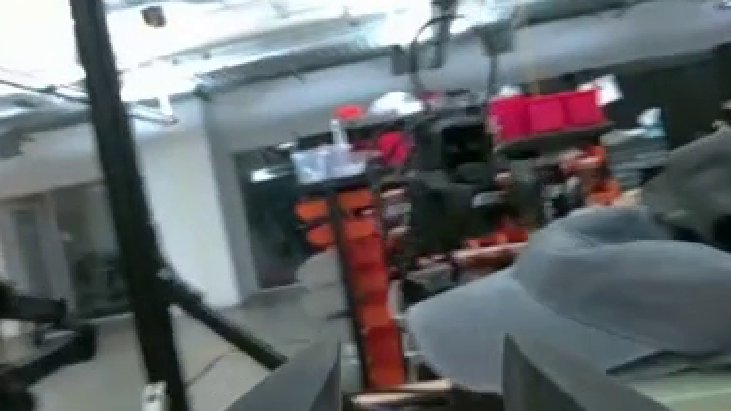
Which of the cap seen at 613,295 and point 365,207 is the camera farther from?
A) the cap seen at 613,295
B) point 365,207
B) point 365,207
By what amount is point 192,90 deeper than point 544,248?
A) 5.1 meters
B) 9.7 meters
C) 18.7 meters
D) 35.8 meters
A) 5.1 meters
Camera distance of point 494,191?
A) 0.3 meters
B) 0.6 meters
B) 0.6 meters
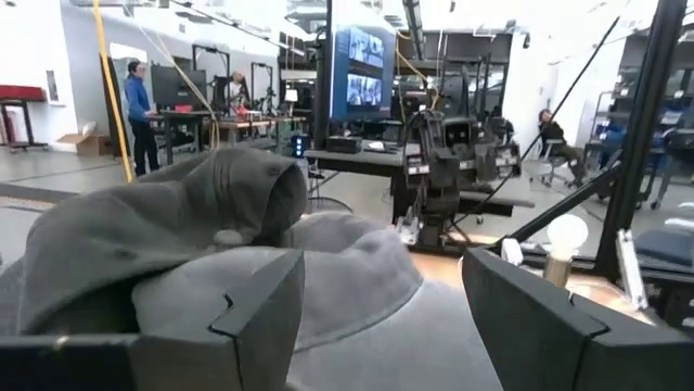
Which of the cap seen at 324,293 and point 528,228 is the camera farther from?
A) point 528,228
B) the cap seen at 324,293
A) point 528,228
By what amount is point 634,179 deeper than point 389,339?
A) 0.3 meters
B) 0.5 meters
B) 0.5 meters
